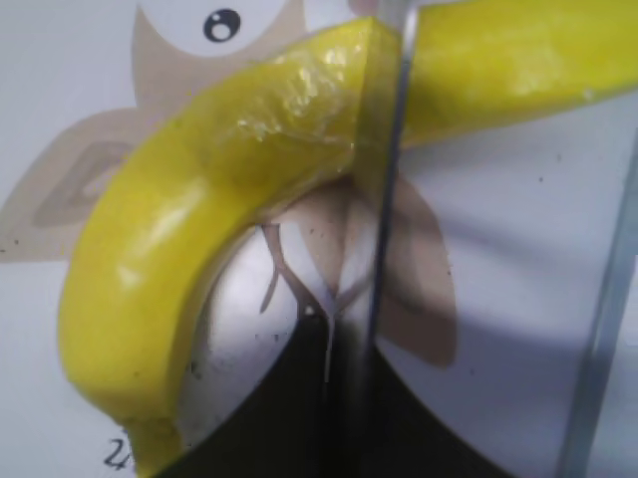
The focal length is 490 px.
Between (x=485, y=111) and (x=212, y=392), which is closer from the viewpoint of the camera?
(x=485, y=111)

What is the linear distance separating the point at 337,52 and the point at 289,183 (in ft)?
0.108

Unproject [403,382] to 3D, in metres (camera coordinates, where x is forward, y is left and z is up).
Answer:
(0.088, -0.015, -0.028)

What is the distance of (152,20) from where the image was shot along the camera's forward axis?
14.2cm

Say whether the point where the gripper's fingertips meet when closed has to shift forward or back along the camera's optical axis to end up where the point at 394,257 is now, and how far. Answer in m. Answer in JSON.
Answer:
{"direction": "forward", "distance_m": 0.023}

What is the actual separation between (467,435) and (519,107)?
95mm

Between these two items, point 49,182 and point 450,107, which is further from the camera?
point 49,182

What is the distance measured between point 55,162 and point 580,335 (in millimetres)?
162

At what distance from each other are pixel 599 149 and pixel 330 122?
3.30 inches

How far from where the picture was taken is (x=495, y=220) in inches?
5.65

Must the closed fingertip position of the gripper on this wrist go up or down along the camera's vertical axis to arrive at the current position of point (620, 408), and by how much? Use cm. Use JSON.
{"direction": "down", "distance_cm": 2.3}

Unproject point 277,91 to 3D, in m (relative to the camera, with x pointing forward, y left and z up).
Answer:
(0.115, 0.010, 0.032)

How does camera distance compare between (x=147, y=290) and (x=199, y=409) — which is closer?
(x=147, y=290)

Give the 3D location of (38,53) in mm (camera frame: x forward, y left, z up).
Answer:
(143, 82, 50)

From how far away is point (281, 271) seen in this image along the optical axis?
0.466ft

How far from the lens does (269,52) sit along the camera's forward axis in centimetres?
14.2

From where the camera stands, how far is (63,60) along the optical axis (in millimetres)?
143

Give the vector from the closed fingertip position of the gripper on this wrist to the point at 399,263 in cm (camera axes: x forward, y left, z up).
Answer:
(2.4, -2.1, 2.1)

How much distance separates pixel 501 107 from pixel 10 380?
15.7 cm

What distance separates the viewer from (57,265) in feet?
0.478

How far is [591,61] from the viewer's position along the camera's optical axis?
114mm

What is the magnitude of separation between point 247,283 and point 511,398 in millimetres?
85

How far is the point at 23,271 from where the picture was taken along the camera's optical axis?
5.75 inches

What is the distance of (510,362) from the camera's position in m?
0.145

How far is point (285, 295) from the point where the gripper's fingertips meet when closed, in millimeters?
28
